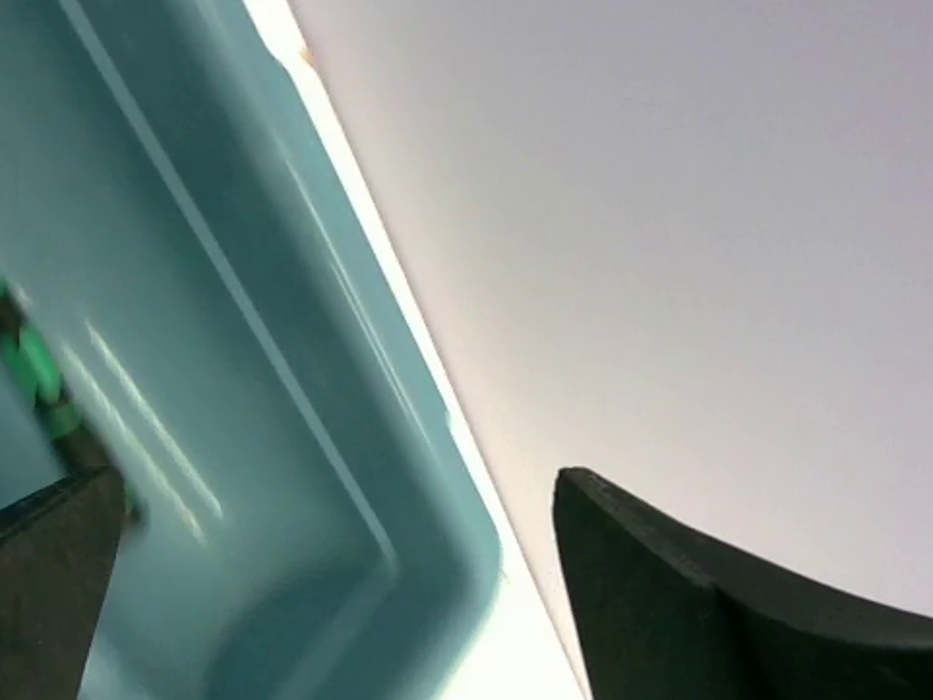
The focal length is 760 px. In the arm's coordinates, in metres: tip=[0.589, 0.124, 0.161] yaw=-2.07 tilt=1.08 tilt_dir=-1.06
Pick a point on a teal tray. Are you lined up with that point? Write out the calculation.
Teal tray: pixel (95, 99)
Spot straight below the gripper: (73, 441)
Offset right in the picture ~ -0.003 m
Offset up in the picture ~ 0.099 m
Picture right, in the arm's axes = (cos(yaw), sin(yaw)) = (cos(-2.07), sin(-2.07)) = (-0.479, -0.878)
Picture up, in the arm's axes = (-sin(yaw), cos(yaw)) = (0.878, -0.479)
Move = offset right * picture right + offset up * picture up = -0.003 * (-0.479, -0.878) + 0.099 * (0.878, -0.479) = (0.088, -0.045) m
New position = tip + move = (0.589, 0.124) + (0.088, -0.045) = (0.677, 0.079) m
Length of the move = sqrt(0.088**2 + (-0.045)**2) = 0.099 m
Lined up (within 0.02 m)? 0.099 >= 0.02, so no
